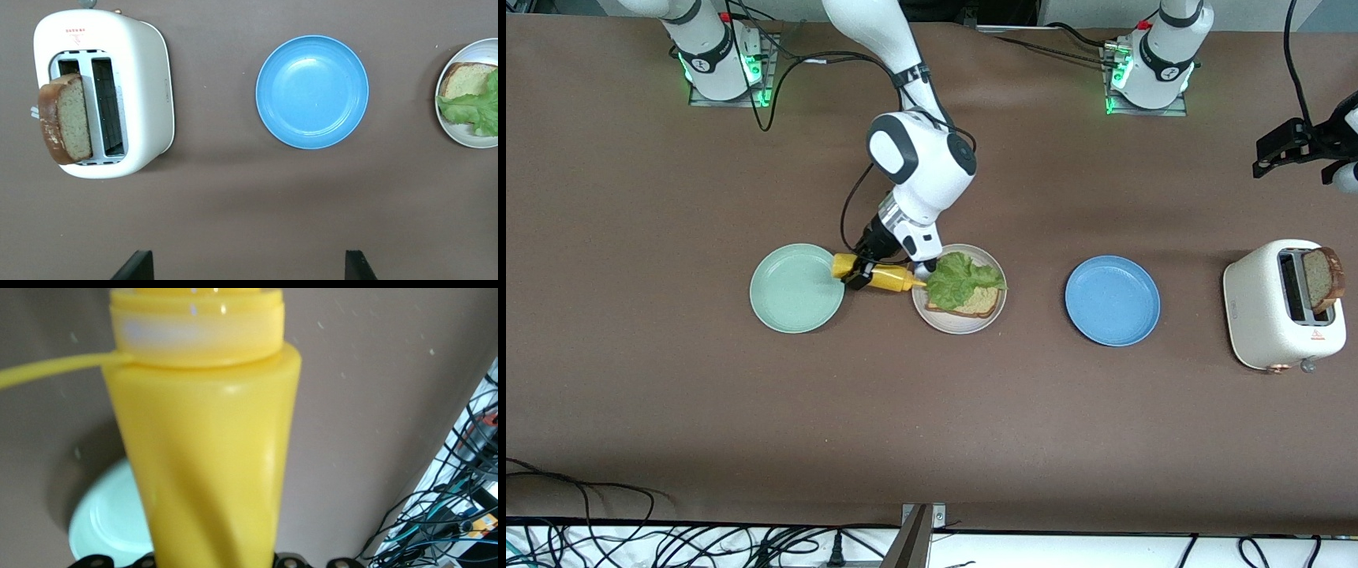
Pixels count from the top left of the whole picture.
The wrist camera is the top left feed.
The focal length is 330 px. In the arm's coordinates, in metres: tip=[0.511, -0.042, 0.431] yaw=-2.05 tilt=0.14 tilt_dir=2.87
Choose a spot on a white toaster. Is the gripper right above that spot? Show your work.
White toaster: pixel (146, 89)
Where the gripper would land: (258, 115)
Offset right in the image ≈ -0.151 m
Offset up in the image ≈ 0.063 m
Image right, in the arm's axes = (cos(yaw), sin(yaw)) = (cos(-2.05), sin(-2.05)) = (-0.461, -0.887)
Image up, in the arm's axes = (-sin(yaw), cos(yaw)) = (0.887, -0.461)
Move = offset right * image right + offset up * image up = -0.151 * (-0.461, -0.887) + 0.063 * (0.887, -0.461) = (0.125, 0.105) m
New position = tip + move = (0.511, -0.042) + (0.125, 0.105) = (0.636, 0.063) m
Length of the move = sqrt(0.125^2 + 0.105^2) = 0.163 m
Lined up (within 0.02 m)? 0.163 >= 0.02, so no
